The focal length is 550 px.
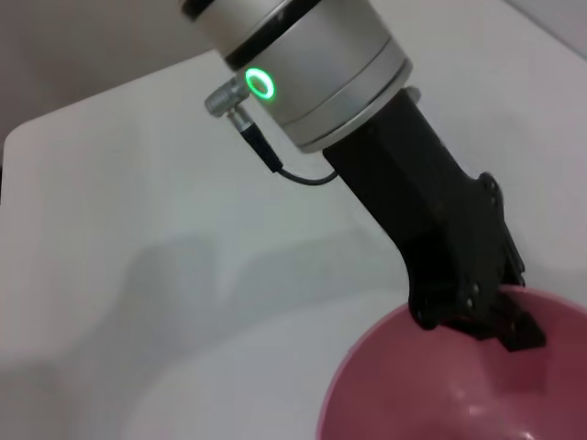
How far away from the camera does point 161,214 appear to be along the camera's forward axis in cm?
49.8

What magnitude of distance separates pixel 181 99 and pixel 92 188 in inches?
5.59

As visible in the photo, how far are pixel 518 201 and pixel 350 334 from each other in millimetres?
168

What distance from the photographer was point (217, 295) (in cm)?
42.6

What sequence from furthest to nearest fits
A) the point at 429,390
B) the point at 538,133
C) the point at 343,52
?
the point at 538,133 > the point at 429,390 > the point at 343,52

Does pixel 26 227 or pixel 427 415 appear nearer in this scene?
pixel 427 415

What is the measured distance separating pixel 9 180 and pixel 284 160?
0.961ft

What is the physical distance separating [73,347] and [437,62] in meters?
0.422

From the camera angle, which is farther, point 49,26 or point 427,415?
point 49,26

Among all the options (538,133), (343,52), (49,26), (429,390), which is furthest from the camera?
(49,26)

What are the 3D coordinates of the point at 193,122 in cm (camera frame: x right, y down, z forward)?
(-11.1, -10.3, 58.0)

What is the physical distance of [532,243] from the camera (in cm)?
40.1

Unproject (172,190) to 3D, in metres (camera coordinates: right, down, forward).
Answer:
(-0.118, -0.029, 0.517)

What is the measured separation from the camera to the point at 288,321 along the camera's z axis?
1.305 ft

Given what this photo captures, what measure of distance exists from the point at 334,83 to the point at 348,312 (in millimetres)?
203

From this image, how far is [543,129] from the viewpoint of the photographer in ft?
1.541

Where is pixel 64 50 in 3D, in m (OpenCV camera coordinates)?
(-0.439, -0.319, 1.048)

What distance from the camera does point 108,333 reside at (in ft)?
1.393

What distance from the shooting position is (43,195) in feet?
1.807

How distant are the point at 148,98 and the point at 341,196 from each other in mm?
284

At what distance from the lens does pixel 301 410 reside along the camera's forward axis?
355 mm

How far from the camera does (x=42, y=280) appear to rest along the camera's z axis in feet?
1.556

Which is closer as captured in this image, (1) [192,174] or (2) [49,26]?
(1) [192,174]
